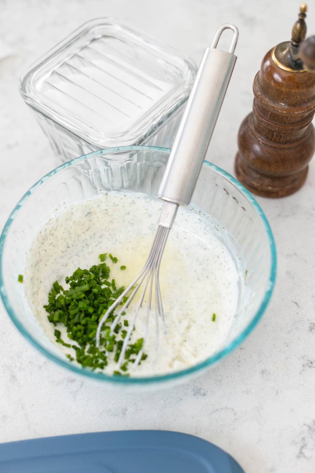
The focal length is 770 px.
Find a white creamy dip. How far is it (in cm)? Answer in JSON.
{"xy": [131, 243], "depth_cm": 57.5}
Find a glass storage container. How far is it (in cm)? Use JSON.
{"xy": [108, 90], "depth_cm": 60.1}
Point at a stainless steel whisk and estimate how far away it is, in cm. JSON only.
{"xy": [179, 179], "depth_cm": 48.3}
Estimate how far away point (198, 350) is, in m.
0.523
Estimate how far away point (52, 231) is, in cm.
57.0
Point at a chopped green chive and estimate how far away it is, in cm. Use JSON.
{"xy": [88, 315], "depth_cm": 52.5}
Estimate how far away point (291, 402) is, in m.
0.537
